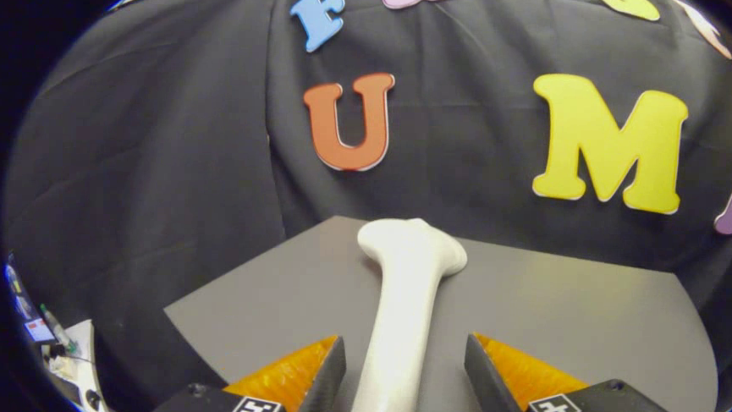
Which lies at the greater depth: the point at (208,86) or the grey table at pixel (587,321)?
My answer is the point at (208,86).

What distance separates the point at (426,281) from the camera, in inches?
About 8.0 inches.

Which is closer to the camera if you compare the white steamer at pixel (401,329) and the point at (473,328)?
The white steamer at pixel (401,329), by the look of it.

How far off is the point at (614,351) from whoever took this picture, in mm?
Its depth is about 119 millimetres.

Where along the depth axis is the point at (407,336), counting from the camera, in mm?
It's 150 millimetres away.

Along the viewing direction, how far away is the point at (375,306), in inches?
It's roughly 9.2 inches from the lens.

